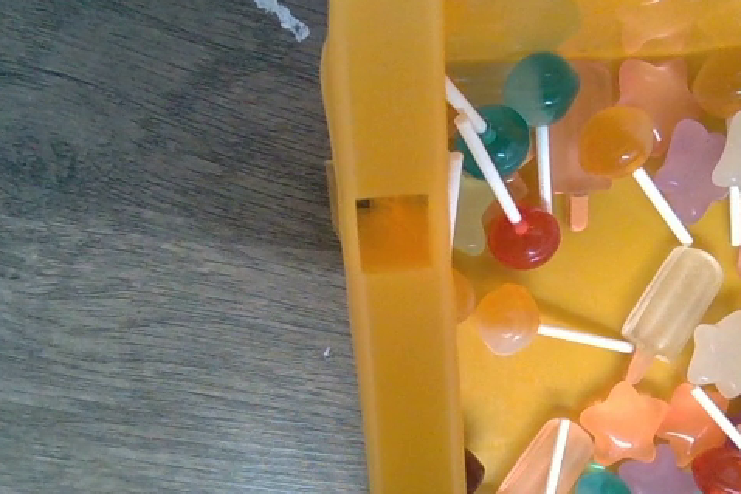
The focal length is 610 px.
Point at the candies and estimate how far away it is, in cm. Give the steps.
Pixel: (651, 296)
Edges: (628, 379), (705, 252)
Apparent size = √((705 − 628)² + (379 − 252)²) = 149 px
Real size ≈ 3.4 cm
Depth = focal length × real size / apparent size = 610 × 3.4 / 149 = 13.9 cm
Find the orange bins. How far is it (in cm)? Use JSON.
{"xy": [394, 327], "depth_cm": 6.1}
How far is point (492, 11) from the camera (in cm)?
10.5
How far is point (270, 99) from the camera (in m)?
0.13
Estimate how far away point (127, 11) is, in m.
0.12
